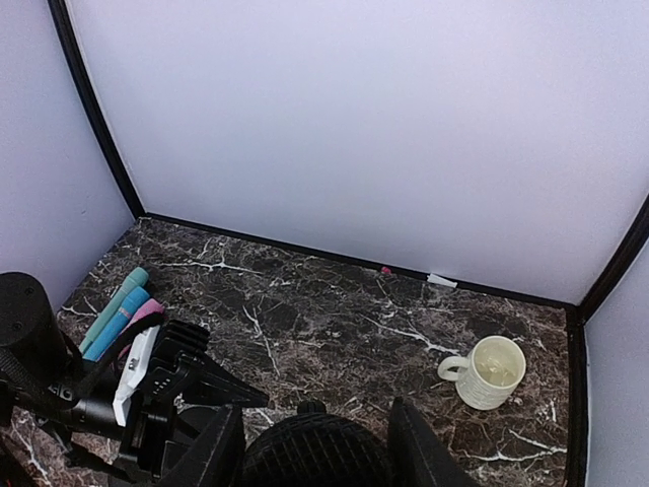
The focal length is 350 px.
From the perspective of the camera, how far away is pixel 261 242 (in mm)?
797

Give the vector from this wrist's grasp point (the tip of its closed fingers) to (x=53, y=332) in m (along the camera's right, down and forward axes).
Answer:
(-0.162, 0.002, 0.075)

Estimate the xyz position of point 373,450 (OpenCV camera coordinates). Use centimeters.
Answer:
(1.3, 4.7, 6.9)

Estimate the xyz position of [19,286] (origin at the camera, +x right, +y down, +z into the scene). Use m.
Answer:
(-0.187, 0.027, 0.163)

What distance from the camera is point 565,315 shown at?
1.881 ft

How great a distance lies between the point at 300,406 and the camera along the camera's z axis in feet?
1.70

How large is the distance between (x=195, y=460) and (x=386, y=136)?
53.8 cm

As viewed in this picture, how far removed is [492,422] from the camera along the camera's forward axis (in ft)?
1.50

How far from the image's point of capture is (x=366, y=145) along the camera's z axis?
561 mm

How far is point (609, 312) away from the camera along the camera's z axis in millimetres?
500

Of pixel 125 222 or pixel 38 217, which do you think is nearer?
pixel 38 217

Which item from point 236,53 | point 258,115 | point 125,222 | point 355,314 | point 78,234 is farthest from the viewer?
point 125,222

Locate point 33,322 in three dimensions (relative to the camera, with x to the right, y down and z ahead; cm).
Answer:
(-16.2, 4.5, 15.2)

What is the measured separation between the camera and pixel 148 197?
35.65 inches

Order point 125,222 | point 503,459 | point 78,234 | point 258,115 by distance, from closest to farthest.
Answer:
point 503,459 < point 258,115 < point 78,234 < point 125,222

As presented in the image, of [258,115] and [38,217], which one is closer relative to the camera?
[258,115]

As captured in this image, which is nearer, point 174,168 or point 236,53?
point 236,53

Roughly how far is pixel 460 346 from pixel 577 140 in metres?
0.40

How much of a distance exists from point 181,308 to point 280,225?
285 mm

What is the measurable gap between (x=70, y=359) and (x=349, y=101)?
498 mm

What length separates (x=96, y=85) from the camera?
0.68m

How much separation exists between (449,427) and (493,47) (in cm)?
55.9

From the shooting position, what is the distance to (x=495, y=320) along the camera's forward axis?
59.3cm

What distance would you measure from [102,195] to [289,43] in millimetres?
679

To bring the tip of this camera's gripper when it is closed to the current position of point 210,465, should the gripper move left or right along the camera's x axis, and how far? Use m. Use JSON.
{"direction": "left", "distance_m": 0.024}

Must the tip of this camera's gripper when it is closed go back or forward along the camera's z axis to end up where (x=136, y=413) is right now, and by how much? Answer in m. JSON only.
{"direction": "forward", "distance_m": 0.100}

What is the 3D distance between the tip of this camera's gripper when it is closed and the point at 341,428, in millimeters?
19
